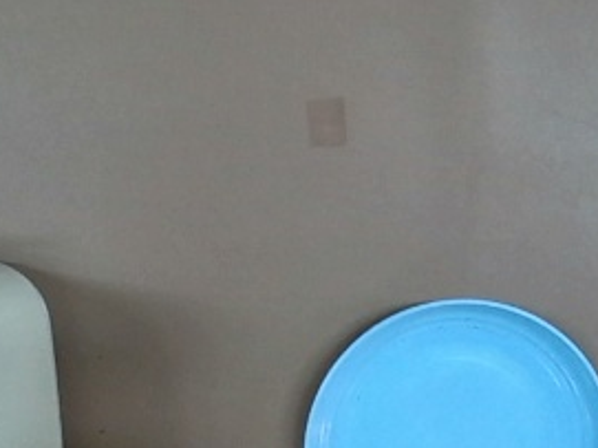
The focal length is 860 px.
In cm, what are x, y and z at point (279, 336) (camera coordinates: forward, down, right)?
(55.0, 7.3, -1.3)

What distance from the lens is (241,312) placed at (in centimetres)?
55.0

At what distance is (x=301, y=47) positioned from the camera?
0.55 m

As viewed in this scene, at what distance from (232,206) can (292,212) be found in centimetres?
3.8

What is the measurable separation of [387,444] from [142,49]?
294 millimetres

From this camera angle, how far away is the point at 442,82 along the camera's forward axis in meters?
0.55

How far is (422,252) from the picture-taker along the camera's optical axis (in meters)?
0.55

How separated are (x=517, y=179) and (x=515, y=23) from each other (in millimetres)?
96

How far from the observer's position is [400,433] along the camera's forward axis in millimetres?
541

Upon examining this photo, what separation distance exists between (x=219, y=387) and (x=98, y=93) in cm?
20.0

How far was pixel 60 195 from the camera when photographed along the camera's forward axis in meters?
0.55

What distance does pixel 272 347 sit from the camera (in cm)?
55.0

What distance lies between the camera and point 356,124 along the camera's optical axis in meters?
0.55

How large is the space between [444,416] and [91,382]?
0.756ft

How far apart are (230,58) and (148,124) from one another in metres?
0.07

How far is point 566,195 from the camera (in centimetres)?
55.0

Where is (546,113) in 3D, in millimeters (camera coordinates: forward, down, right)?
(550, -68, 156)

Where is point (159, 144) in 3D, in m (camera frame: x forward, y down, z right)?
(0.551, -0.049, -0.087)
